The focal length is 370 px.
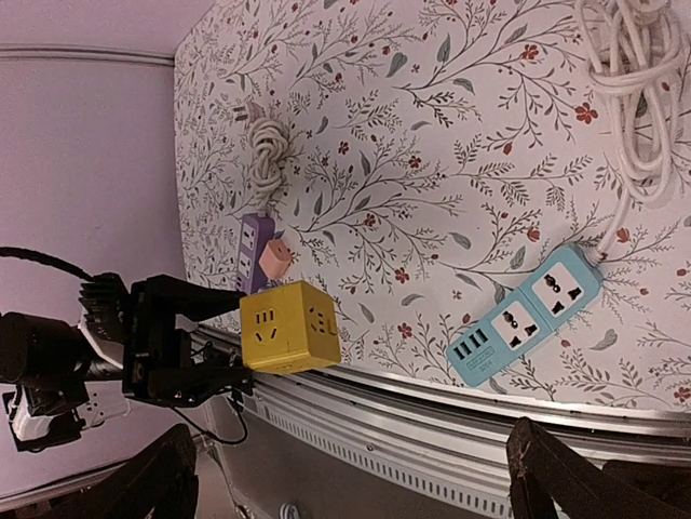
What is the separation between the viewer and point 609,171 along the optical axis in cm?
24.0

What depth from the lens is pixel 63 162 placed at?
2.139 ft

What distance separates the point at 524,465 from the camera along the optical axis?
0.264ft

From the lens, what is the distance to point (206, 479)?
0.864 m

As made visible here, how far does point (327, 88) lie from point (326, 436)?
1.666 feet

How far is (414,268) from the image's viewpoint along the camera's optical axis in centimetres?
38.9

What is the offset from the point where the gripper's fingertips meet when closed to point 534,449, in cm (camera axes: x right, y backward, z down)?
(4.6, 1.7, -0.4)

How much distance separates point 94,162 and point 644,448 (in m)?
1.068

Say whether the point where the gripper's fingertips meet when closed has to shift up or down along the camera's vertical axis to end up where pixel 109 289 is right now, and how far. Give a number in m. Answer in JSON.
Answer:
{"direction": "up", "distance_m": 0.032}

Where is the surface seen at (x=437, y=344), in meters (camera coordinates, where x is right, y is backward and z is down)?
(0.097, -0.379, 0.092)

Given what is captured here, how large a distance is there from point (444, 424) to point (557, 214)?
259 mm

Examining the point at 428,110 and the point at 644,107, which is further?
the point at 428,110

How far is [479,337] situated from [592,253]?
0.408ft

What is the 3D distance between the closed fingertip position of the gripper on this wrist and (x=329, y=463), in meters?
0.531

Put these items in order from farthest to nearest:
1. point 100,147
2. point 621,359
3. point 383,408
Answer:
point 100,147 > point 383,408 > point 621,359

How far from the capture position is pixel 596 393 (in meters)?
0.263

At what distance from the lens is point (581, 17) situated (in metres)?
0.196

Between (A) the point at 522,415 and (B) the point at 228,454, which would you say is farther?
(B) the point at 228,454

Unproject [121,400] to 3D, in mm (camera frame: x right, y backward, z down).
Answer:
(-390, -522, 247)

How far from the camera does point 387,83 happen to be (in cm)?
37.9

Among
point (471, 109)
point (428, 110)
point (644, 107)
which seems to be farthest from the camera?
point (428, 110)

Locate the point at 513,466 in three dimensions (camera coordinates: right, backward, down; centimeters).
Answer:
(4.8, -8.7, 6.0)

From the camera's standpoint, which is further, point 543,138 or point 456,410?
point 456,410

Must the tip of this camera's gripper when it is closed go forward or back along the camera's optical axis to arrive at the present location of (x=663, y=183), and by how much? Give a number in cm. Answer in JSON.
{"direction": "forward", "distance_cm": 9.0}

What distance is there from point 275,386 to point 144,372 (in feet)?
1.275

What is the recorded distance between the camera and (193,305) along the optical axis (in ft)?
0.969

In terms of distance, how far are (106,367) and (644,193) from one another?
1.524ft
